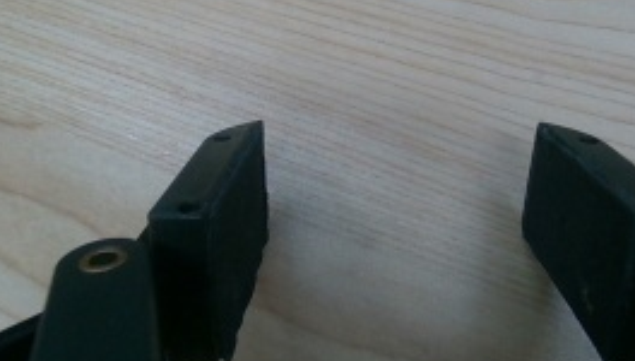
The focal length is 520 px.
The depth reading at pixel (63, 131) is 126 millimetres.
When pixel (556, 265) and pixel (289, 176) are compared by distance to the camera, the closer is pixel (556, 265).
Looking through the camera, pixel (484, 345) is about 100 millimetres away.
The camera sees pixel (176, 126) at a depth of 125 millimetres.
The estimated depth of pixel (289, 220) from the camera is 113 millimetres.
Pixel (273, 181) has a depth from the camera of 117 millimetres.
